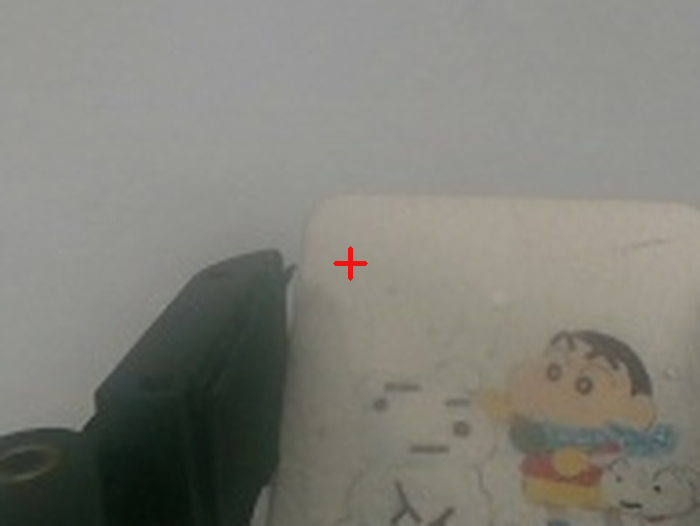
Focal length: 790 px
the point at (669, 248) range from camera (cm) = 9.1
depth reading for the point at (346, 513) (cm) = 8.1
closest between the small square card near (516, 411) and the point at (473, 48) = small square card near (516, 411)
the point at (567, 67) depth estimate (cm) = 17.4
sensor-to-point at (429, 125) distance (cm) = 16.7
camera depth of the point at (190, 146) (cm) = 16.9
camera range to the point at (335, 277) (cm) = 9.4
